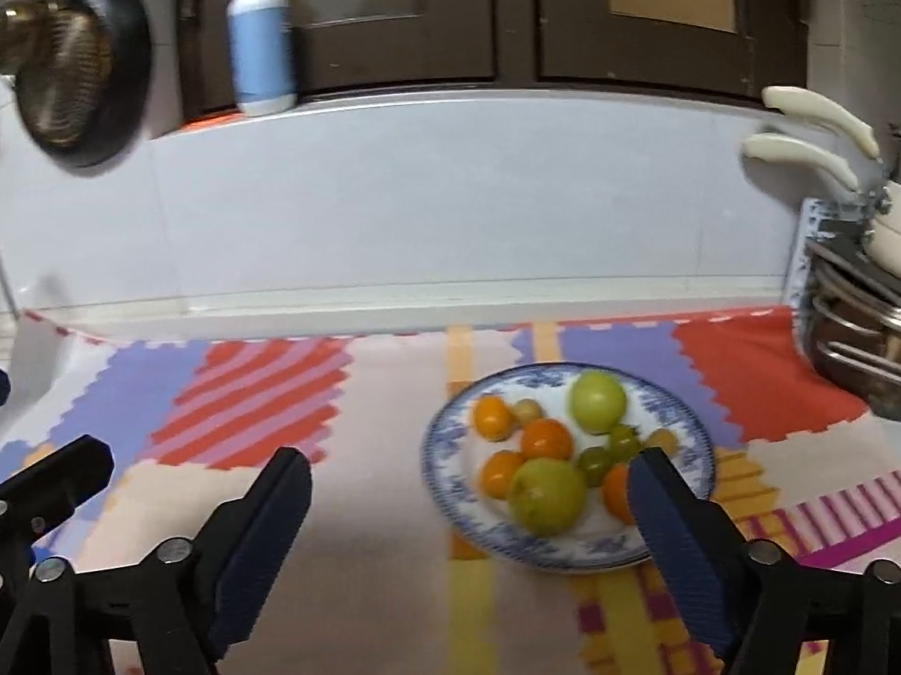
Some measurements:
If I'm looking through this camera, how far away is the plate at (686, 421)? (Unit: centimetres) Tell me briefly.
In camera coordinates, the plate at (686, 421) has a depth of 35.7 cm.

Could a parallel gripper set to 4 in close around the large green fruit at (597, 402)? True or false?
True.

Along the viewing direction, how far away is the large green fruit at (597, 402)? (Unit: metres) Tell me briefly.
The distance from the camera to the large green fruit at (597, 402) is 0.352 m.

